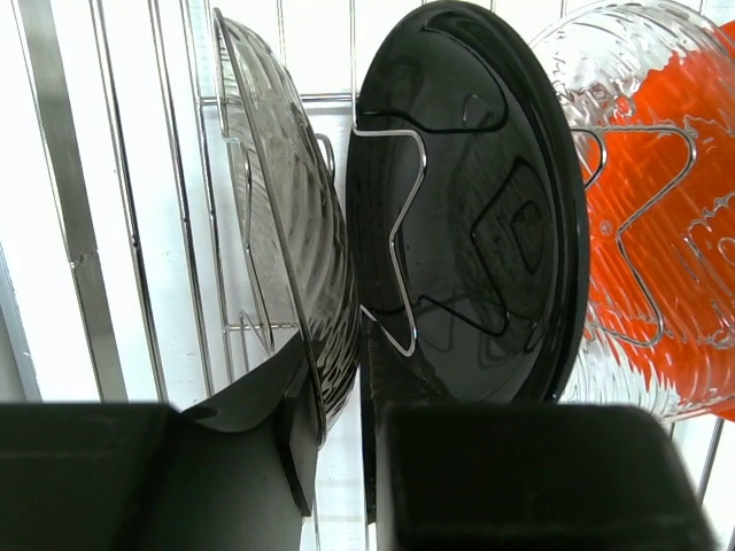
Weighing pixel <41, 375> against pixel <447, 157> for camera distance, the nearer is pixel <447, 157>.
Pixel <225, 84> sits 0.21 metres from the camera.
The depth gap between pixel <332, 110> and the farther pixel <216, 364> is 0.04 metres.
